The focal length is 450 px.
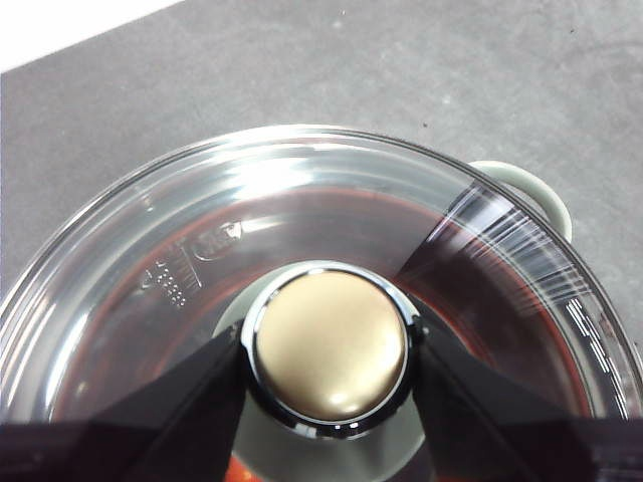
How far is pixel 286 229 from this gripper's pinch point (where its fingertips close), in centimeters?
8.2

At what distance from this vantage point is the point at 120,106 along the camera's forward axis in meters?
0.414

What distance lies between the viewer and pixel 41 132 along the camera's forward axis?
1.310ft

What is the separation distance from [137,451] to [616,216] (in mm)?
408

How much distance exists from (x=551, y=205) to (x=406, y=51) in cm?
29.2

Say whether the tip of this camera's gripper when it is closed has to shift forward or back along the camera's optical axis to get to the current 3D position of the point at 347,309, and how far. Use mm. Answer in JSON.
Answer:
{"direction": "back", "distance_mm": 23}

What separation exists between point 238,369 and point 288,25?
445 millimetres

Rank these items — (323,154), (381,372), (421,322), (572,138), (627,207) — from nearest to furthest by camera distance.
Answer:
(381,372), (421,322), (323,154), (627,207), (572,138)

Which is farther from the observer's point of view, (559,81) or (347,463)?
(559,81)

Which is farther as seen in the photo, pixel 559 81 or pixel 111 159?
pixel 559 81

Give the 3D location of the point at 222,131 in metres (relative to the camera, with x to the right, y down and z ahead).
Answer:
(-0.094, -0.098, 0.404)

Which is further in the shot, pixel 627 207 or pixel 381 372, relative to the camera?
pixel 627 207

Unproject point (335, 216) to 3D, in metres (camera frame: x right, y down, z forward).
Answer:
(0.003, -0.011, 0.208)

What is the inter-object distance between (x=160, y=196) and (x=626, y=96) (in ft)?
1.486

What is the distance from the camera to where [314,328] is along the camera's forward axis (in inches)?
4.21

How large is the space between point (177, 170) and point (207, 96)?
10.19 inches

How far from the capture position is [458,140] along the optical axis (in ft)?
1.344

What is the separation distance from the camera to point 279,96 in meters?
0.427

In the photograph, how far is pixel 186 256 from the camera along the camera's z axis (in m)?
0.195

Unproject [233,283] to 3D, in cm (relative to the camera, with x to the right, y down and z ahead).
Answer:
(-4.2, 1.8, 19.9)

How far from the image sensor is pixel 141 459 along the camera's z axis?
69 millimetres

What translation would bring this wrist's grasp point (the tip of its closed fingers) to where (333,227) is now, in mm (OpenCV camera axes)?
(2, -33, 76)

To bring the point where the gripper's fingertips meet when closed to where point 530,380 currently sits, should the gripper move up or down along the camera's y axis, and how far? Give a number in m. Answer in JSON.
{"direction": "down", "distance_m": 0.033}

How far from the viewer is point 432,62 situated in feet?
1.501

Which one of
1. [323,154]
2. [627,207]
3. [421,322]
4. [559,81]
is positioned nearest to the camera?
[421,322]

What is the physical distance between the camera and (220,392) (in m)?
0.101

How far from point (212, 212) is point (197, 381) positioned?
11.4cm
